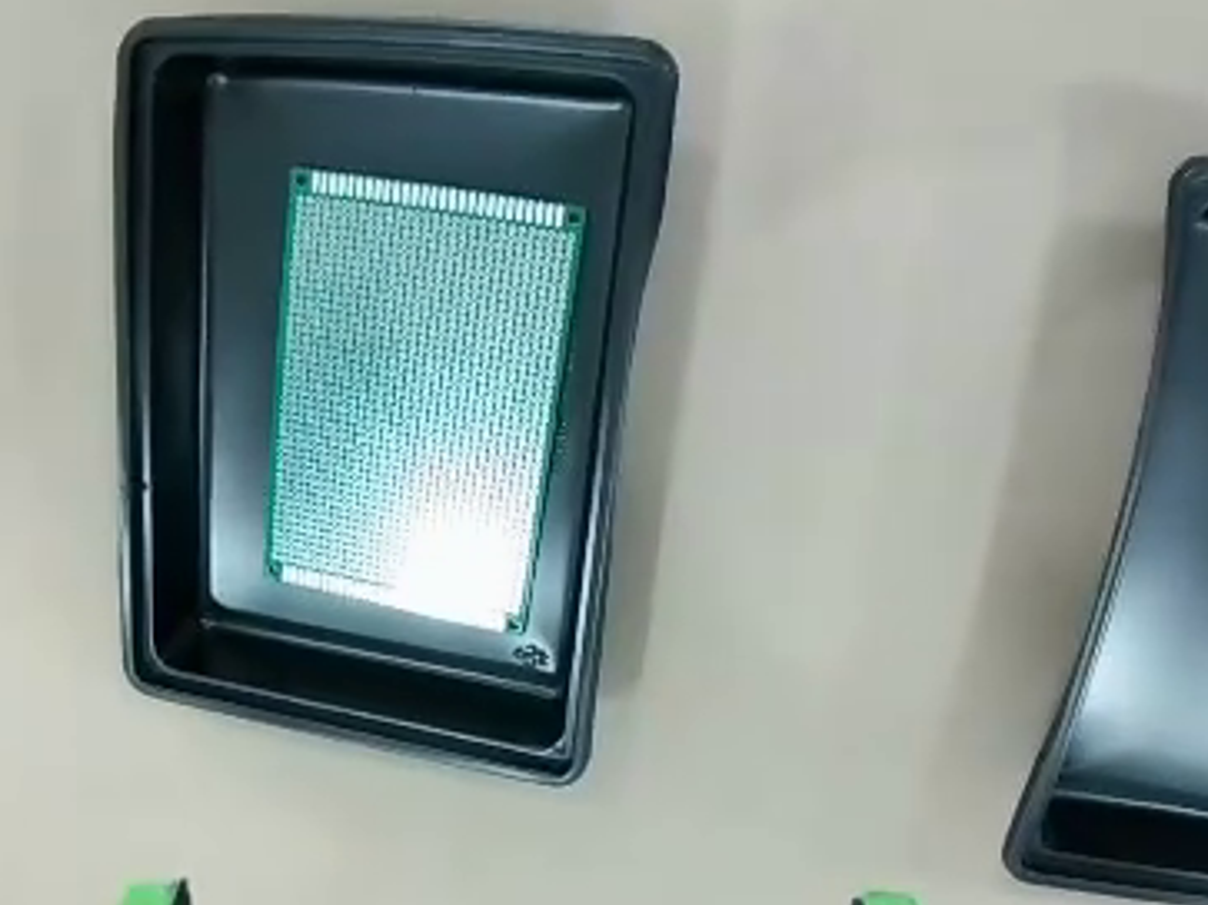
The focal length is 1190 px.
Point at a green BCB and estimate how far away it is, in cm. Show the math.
Location: (424, 397)
Edge pixels: (386, 604), (439, 188)
Apparent span = sqrt((439 - 386)^2 + (604 - 188)^2) = 419 px
Actual span: about 11.8 cm
Distance = focal length * actual span / apparent span = 1190 * 11.8 / 419 = 33.5 cm
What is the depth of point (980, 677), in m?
0.310
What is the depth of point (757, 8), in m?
0.262
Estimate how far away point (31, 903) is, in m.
0.427
